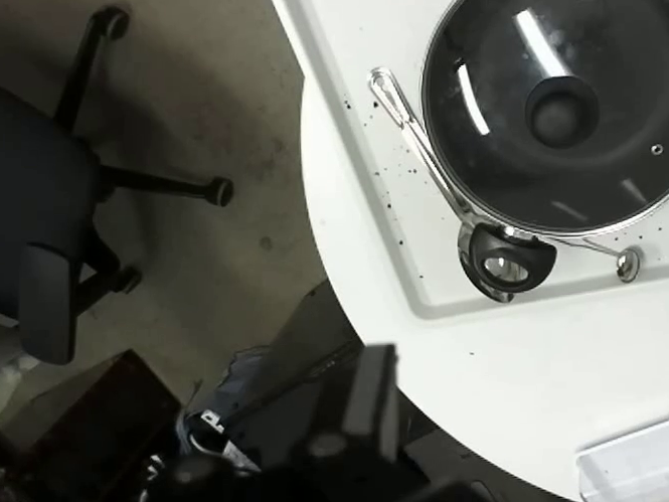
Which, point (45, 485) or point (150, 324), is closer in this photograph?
point (45, 485)

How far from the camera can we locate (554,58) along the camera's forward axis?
675 mm

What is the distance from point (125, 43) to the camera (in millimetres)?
1705

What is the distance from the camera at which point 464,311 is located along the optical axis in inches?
34.54

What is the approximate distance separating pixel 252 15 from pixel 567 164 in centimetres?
100.7

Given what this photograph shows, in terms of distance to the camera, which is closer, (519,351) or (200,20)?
(519,351)

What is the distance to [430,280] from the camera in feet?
2.852

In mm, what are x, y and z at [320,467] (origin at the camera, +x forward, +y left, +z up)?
(110, 2, -32)

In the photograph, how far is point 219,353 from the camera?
2.109m

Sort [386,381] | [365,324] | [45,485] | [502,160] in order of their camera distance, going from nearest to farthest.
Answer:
[386,381]
[502,160]
[365,324]
[45,485]

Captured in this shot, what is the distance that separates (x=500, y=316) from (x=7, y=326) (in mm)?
1114

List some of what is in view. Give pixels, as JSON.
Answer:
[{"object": "clear-topped plastic box", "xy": [651, 474]}]

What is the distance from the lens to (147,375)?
2.219 m

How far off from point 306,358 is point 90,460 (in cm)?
89.4

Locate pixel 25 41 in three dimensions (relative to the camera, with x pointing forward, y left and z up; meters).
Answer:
(1.788, 0.665, 0.457)

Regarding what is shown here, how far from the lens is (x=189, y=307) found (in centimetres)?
205.7

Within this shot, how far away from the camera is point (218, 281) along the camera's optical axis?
77.76 inches

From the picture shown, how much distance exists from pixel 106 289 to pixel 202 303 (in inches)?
11.00
